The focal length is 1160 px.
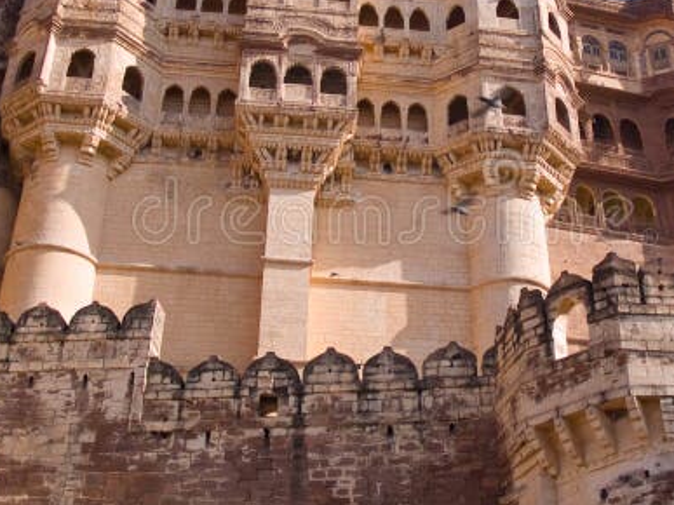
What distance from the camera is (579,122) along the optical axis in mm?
32339

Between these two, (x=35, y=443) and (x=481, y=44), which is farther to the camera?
(x=481, y=44)

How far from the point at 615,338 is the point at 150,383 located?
6.01 m

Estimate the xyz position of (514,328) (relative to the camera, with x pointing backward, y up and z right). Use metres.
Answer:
(-14.16, -0.92, 2.17)

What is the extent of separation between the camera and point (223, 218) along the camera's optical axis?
88.2ft

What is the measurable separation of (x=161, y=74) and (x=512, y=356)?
16.9 meters

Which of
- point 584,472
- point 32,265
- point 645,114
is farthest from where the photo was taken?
point 645,114

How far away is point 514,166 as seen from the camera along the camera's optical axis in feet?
89.3

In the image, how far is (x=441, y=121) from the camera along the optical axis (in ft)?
94.0

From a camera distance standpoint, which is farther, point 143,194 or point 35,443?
point 143,194

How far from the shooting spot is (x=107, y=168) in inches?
1057

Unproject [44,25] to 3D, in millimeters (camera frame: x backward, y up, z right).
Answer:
(-27665, 5381, -6904)

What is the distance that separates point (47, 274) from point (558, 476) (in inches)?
574

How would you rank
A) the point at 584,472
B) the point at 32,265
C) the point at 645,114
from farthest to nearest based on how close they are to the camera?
the point at 645,114
the point at 32,265
the point at 584,472

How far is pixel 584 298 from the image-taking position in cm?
1329

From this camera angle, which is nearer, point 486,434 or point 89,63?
point 486,434

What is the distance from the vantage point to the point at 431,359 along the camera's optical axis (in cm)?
1504

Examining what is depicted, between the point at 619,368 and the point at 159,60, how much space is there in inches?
739

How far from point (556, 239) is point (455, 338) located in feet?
18.7

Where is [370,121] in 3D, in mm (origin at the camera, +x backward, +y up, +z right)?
(-28852, 3277, 827)

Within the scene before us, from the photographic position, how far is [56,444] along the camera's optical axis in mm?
14790

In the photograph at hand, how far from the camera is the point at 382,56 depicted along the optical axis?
97.8 ft

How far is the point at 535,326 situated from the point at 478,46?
53.7 feet
